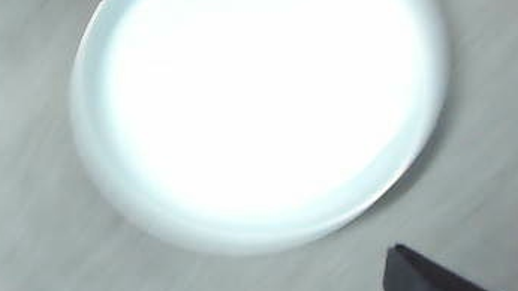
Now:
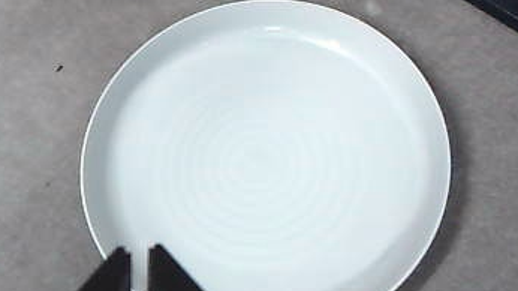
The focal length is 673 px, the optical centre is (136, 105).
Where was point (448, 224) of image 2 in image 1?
[433, 124]
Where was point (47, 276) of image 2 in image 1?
[50, 195]
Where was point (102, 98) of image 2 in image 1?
[93, 20]
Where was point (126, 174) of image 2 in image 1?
[121, 94]
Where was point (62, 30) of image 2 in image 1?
out of view
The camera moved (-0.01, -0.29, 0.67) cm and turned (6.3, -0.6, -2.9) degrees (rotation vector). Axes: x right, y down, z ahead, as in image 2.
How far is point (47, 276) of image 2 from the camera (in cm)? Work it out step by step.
In image 1: (50, 195)
Lens distortion: small
Without the rotation = (50, 195) rotated by (-6.3, 0.6, 2.9) degrees = (49, 267)
Parallax in y = 267 - 276 = -9 px, too small to triangulate
Depth ≈ 36.6 cm
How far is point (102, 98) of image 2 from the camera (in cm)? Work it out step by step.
In image 1: (93, 20)
Lens distortion: small
Without the rotation = (93, 20) rotated by (-6.3, 0.6, 2.9) degrees = (103, 93)
Parallax in y = 93 - 98 = -5 px, too small to triangulate
Depth ≈ 38.5 cm
